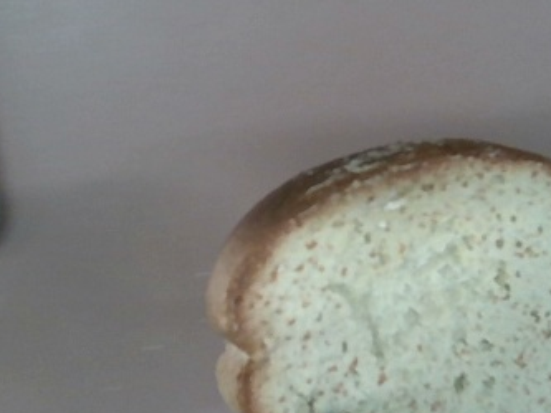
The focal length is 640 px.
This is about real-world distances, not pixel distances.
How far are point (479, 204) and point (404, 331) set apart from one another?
39 mm

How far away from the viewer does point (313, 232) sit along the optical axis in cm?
15.4

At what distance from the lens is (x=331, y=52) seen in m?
0.344

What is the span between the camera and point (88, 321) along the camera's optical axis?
0.385m

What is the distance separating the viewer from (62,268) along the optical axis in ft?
1.237

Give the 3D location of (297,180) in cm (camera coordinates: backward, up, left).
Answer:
(-16.4, 0.6, -0.6)

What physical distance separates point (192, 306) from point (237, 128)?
0.358ft

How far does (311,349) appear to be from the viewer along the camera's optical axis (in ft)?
0.520

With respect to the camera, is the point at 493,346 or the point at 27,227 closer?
the point at 493,346

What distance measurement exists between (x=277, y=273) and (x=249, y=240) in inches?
0.44

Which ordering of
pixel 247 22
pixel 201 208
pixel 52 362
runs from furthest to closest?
1. pixel 52 362
2. pixel 201 208
3. pixel 247 22

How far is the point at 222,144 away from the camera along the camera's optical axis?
358mm

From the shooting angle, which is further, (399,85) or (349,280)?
(399,85)

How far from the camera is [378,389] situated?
16.6 centimetres

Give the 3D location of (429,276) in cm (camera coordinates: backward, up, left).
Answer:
(-16.3, -1.8, -4.0)

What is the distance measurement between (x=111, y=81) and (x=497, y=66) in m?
0.208

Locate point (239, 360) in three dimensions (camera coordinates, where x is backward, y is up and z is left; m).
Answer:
(-0.158, -0.038, 0.009)

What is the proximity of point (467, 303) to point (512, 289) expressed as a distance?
0.55 inches

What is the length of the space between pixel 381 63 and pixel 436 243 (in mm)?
204

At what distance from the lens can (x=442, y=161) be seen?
159mm

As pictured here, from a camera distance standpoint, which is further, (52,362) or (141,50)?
(52,362)

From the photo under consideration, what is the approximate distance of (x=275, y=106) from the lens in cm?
35.2

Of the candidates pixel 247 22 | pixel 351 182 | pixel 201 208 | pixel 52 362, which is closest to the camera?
pixel 351 182
